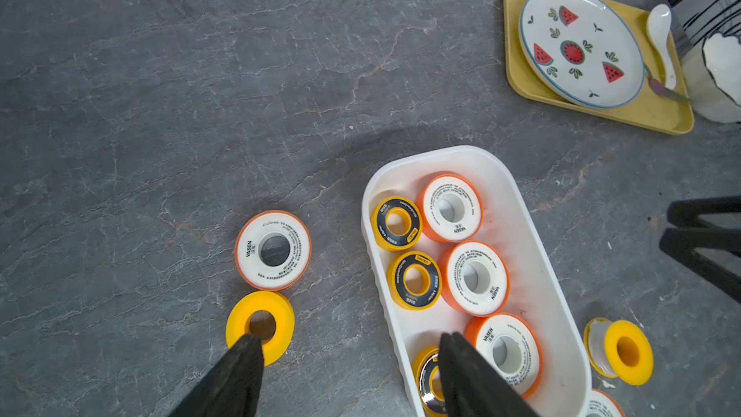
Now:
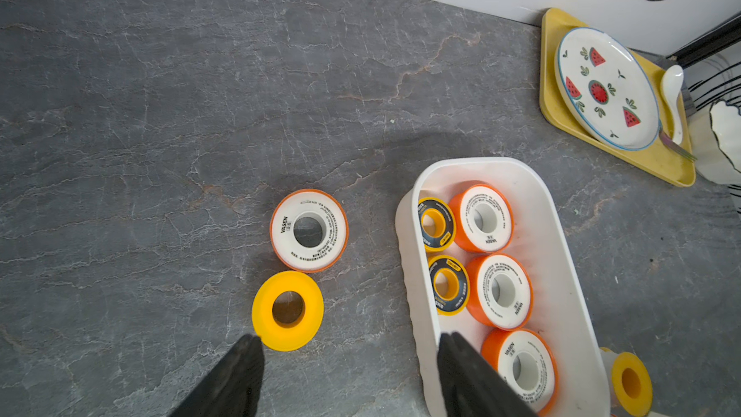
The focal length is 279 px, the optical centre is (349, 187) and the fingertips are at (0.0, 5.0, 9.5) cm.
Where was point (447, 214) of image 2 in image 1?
[412, 210]
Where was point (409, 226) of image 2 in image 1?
[365, 231]
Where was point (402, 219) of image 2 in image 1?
[362, 224]
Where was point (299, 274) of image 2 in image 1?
[267, 293]
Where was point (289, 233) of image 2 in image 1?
[254, 256]
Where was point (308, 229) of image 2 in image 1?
[277, 247]
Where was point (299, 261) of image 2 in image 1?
[267, 281]
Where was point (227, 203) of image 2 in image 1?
[198, 236]
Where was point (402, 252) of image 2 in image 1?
[369, 255]
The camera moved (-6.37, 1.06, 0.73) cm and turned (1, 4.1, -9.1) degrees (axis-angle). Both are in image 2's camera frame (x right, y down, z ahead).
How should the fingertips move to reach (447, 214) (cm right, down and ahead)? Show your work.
Same point in image 1: (412, 210)
Lens distortion: small
Without the rotation = (412, 210) rotated by (-1, -4.1, 9.1) degrees = (387, 223)
Shift in x = 387 - 447 = -60 px
Pixels from centre = 387 - 349 = 38 px
Depth = (focal length * move right - pixels from centre * move ahead) / shift = (279 * (-6.37) - 38 * 0.73) / (-60) = (-1777.23 - 27.74) / (-60) = -1804.97 / (-60) = 30.1 cm
Right of the camera ≈ 10.6 cm
Down from the camera ≈ 2.7 cm
From the fingertips = (right, down, depth) - fingertips = (10.6, 2.7, 30.1) - (0.0, 5.0, 9.5) = (10.6, -2.3, 20.6) cm
Between the fingers? no
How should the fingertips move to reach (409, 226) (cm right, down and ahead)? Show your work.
Same point in image 1: (365, 231)
Lens distortion: small
Without the rotation = (365, 231) rotated by (-1, -4.1, 9.1) degrees = (338, 236)
Shift in x = 338 - 409 = -71 px
Pixels from centre = 338 - 349 = -11 px
Depth = (focal length * move right - pixels from centre * move ahead) / shift = (279 * (-6.37) - (-11) * 0.73) / (-71) = (-1777.23 - (-8.03)) / (-71) = -1769.2 / (-71) = 24.9 cm
Right of the camera ≈ 5.4 cm
Down from the camera ≈ 3.2 cm
From the fingertips = (right, down, depth) - fingertips = (5.4, 3.2, 24.9) - (0.0, 5.0, 9.5) = (5.4, -1.8, 15.4) cm
Between the fingers? no
